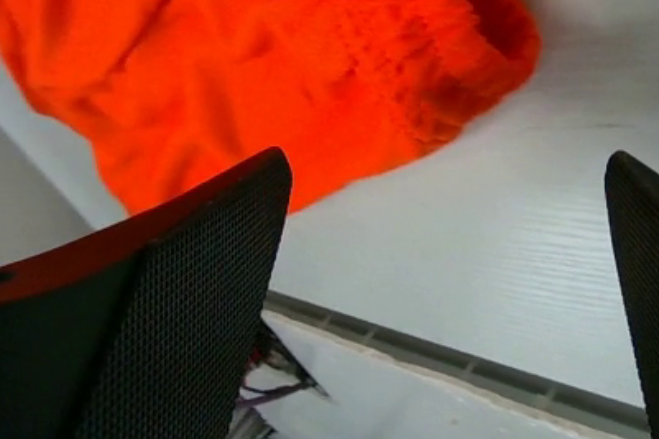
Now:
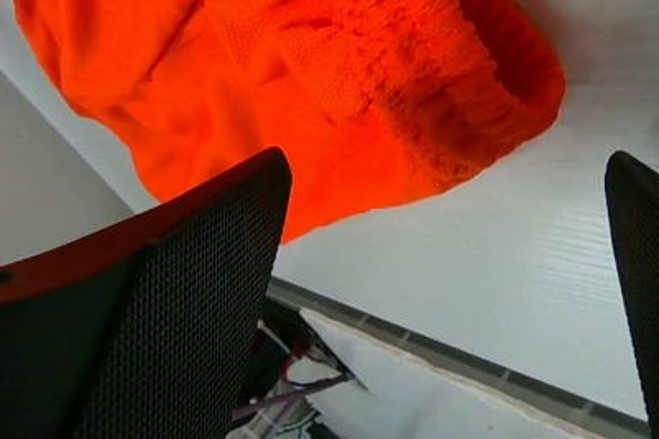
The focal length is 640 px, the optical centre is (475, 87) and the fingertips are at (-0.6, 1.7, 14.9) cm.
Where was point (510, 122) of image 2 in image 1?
[490, 74]
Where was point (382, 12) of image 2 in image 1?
out of view
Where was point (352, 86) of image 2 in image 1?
[339, 48]
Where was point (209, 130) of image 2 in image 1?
[182, 117]
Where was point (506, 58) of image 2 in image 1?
[489, 14]
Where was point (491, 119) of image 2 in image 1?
[473, 70]
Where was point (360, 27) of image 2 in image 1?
out of view
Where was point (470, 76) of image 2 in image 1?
[455, 29]
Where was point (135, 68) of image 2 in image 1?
[108, 54]
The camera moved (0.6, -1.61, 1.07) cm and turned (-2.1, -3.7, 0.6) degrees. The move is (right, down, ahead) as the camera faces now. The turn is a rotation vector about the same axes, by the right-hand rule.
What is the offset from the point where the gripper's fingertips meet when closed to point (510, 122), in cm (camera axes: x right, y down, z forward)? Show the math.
In image 1: (490, 74)
Lens distortion: small
Without the rotation = (490, 74) rotated by (2.1, 3.7, -0.6) degrees = (531, 50)
Parallax in y = 50 - 122 = -72 px
Pixels from centre = 50 - 87 = -37 px
Depth = (focal length · move down - pixels from centre · move ahead) / parallax = (640 · (-1.61) - (-37) · 1.07) / (-72) = (-1030.4 - (-39.59)) / (-72) = -990.81 / (-72) = 13.8 cm
Right of the camera = (x - centre x) · depth / focal length = (510 - 475) · 13.8 / 640 = 0.8 cm
Down from the camera = (y - centre y) · depth / focal length = (122 - 87) · 13.8 / 640 = 0.8 cm
From the fingertips = (right, down, depth) - fingertips = (0.8, 0.8, 13.8) - (-0.6, 1.7, 14.9) = (1.4, -0.9, -1.1) cm
Would closing now pinch that exact spot? maybe
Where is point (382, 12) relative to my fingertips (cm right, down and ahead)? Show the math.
In image 1: out of view, so can't triangulate
Depth by eye ≈ 14.4 cm
Right of the camera = (x - centre x) · depth / focal length = (382 - 475) · 14.4 / 640 = -2.1 cm
Down from the camera = (y - centre y) · depth / focal length = (12 - 87) · 14.4 / 640 = -1.7 cm
From the fingertips = (right, down, depth) - fingertips = (-2.1, -1.7, 14.4) - (-0.6, 1.7, 14.9) = (-1.5, -3.4, -0.5) cm
Would closing now pinch that exact spot? no
